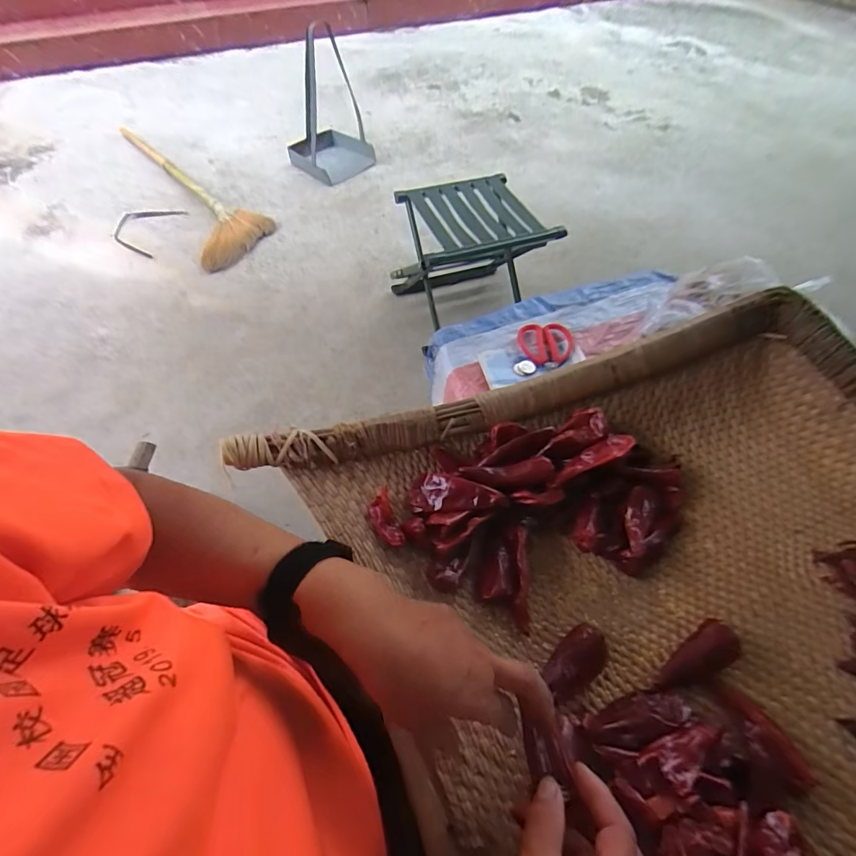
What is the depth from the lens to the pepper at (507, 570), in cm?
46.2
